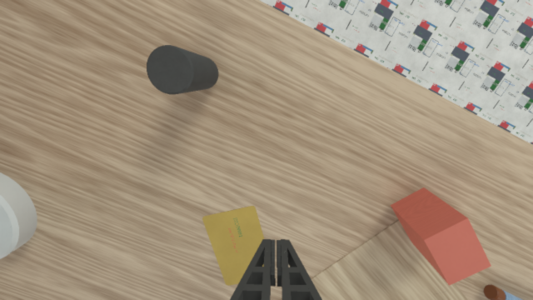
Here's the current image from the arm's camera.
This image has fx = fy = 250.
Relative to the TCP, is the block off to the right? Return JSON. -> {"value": true}
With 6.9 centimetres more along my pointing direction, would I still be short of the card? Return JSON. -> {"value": true}
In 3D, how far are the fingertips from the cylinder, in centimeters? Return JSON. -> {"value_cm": 11.4}
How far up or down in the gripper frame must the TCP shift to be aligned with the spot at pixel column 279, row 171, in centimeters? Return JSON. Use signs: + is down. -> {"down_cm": -1.0}
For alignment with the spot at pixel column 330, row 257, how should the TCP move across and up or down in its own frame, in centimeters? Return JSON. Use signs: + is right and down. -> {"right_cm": 5.7, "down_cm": 8.6}
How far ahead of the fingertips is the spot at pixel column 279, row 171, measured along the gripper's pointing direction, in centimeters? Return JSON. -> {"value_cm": 9.2}
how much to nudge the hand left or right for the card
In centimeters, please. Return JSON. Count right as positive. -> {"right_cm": -4.1}
